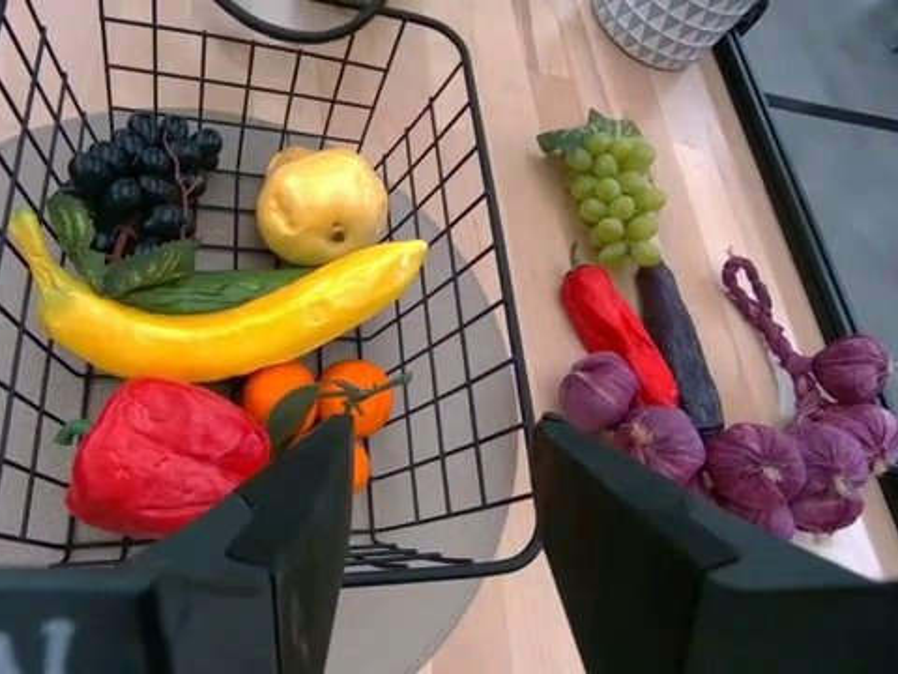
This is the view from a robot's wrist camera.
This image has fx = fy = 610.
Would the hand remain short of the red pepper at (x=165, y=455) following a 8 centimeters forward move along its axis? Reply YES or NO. YES
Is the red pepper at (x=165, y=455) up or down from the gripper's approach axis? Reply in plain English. Shift down.
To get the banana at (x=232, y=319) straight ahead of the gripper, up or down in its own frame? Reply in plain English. Move down.
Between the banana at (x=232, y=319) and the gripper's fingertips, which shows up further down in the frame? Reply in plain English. The gripper's fingertips are further down in the frame.
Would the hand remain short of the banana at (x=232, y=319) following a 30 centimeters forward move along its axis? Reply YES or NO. NO
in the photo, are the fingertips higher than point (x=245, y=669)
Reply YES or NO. YES.
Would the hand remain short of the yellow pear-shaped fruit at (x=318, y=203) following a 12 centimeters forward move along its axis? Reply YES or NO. YES
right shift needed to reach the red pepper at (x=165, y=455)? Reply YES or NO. NO
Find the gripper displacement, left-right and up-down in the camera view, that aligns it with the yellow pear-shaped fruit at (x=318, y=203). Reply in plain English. 4.9 centimeters to the left and 0.6 centimeters up.
